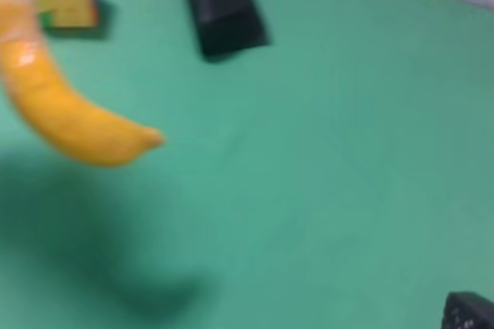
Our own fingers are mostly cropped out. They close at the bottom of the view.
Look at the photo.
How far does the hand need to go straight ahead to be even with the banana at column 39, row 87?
around 22.3 centimetres

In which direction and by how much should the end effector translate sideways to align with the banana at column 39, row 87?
left: 7.6 centimetres

